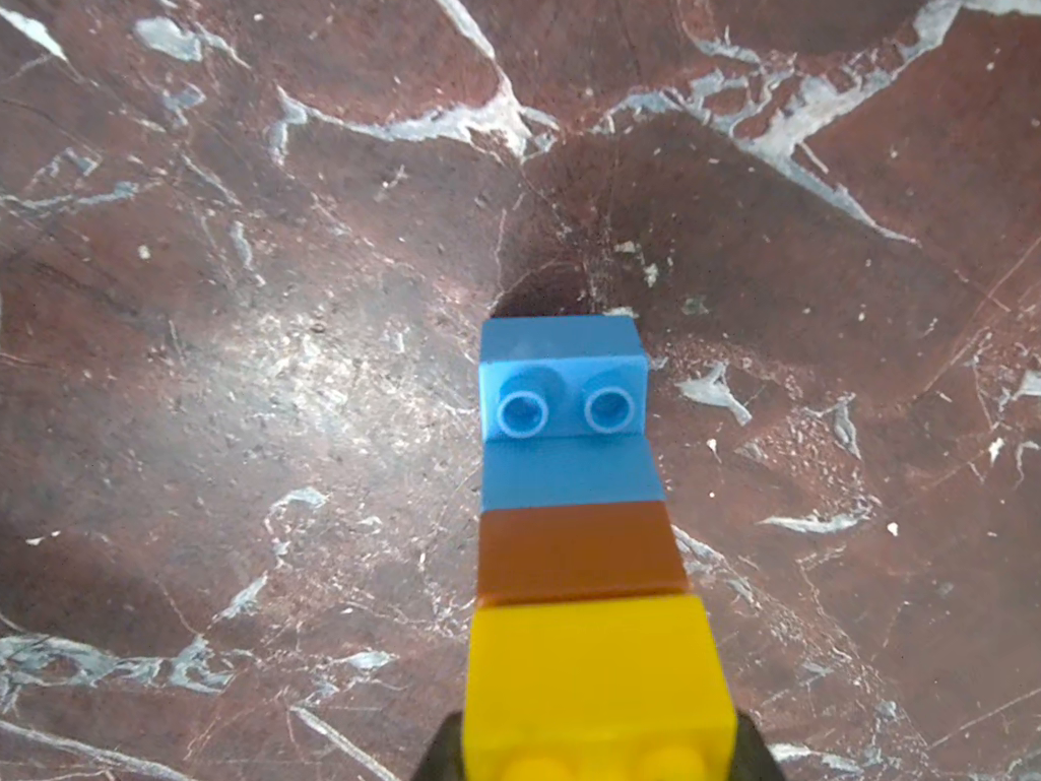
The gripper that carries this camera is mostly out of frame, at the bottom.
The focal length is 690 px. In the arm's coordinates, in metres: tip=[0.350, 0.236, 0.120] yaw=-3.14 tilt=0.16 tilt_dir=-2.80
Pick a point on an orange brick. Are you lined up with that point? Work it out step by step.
Orange brick: pixel (598, 550)
Going straight down, the gripper lands at: (596, 746)
Error right in the image ~ 0.002 m
Error up in the image ~ 0.019 m
Image right, in the arm's axes = (cos(yaw), sin(yaw)) = (cos(-3.14), sin(-3.14)) = (-1.000, -0.002)
Image up, in the arm's axes = (-sin(yaw), cos(yaw)) = (0.002, -1.000)
Move = error right * image right + error up * image up = 0.002 * (-1.000, -0.002) + 0.019 * (0.002, -1.000) = (-0.002, -0.019) m
Goal = tip + move = (0.350, 0.236) + (-0.002, -0.019) = (0.348, 0.217) m
Length of the move = sqrt((-0.002)**2 + (-0.019)**2) = 0.019 m
Lined up (within 0.02 m)? 0.019 < 0.02, so yes
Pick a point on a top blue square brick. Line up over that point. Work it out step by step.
Top blue square brick: pixel (564, 369)
Going straight down, the gripper lands at: (596, 746)
Error right in the image ~ 0.001 m
Error up in the image ~ 0.032 m
Image right, in the arm's axes = (cos(yaw), sin(yaw)) = (cos(-3.14), sin(-3.14)) = (-1.000, -0.002)
Image up, in the arm's axes = (-sin(yaw), cos(yaw)) = (0.002, -1.000)
Move = error right * image right + error up * image up = 0.001 * (-1.000, -0.002) + 0.032 * (0.002, -1.000) = (-0.001, -0.032) m
Goal = tip + move = (0.350, 0.236) + (-0.001, -0.032) = (0.349, 0.204) m
Length of the move = sqrt((-0.001)**2 + (-0.032)**2) = 0.032 m
Lined up before moving (within 0.02 m)? 0.032 >= 0.02, so no
